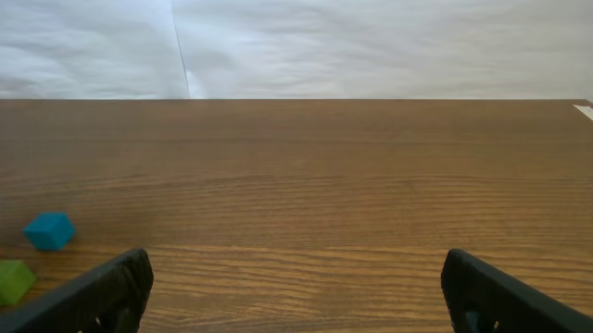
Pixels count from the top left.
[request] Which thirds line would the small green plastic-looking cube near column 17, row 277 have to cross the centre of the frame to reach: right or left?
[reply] right
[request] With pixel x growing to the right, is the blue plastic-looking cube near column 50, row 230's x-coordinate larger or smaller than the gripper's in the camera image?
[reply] smaller
